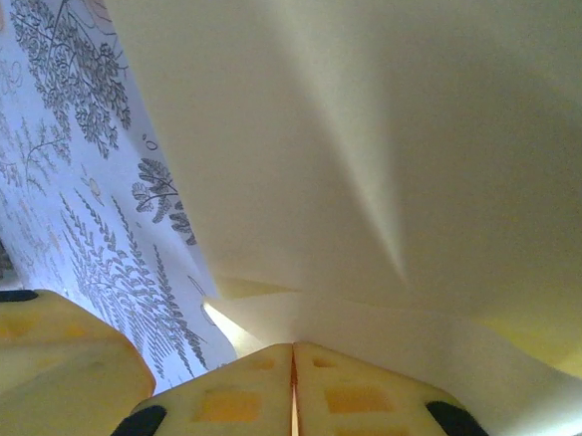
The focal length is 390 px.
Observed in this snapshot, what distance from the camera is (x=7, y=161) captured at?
26.0 cm

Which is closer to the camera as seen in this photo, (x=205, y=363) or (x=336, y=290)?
(x=336, y=290)

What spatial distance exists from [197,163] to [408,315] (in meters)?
0.058

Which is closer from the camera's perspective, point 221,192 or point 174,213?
point 221,192

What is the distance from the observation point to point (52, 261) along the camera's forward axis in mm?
288

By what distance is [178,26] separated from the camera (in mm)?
77

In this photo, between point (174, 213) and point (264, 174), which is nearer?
point (264, 174)

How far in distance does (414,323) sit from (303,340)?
0.033m

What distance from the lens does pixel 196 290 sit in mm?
122

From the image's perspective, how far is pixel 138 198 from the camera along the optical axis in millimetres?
126

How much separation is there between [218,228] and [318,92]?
0.048 m

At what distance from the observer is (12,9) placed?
0.464ft

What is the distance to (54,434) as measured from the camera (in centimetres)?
6.6

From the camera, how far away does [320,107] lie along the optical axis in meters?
0.061

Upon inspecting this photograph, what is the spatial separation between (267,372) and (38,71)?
5.72 inches

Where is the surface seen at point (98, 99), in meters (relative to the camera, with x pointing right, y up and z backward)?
(-0.060, 0.037, -0.119)

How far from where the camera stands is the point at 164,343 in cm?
16.7

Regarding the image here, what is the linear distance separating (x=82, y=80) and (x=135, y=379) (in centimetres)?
9.4

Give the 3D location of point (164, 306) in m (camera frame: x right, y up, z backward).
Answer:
(-0.048, -0.034, -0.148)

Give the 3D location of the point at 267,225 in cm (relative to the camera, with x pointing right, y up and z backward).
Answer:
(-0.5, -0.2, -8.3)

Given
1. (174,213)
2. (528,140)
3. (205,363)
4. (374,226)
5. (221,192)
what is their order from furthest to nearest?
(205,363), (174,213), (221,192), (374,226), (528,140)

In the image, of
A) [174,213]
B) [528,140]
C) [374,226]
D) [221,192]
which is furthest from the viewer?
[174,213]
